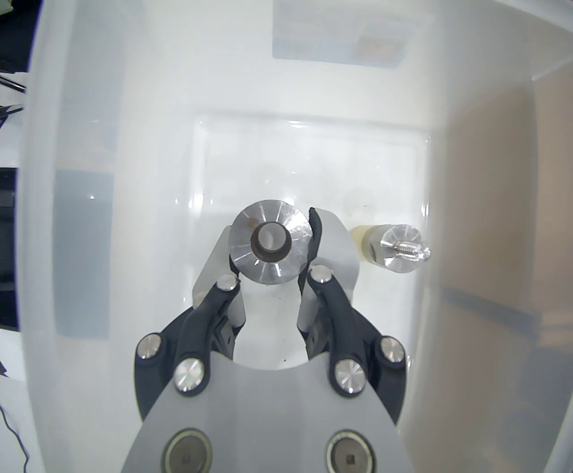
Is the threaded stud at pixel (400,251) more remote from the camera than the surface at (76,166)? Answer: Nope
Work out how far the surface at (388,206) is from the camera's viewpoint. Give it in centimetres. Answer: 15.3 centimetres
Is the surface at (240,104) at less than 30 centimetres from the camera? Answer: Yep
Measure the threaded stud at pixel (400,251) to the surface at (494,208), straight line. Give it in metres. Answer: 0.067 metres
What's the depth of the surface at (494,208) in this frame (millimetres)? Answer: 112 millimetres
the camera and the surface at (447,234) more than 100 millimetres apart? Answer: Yep
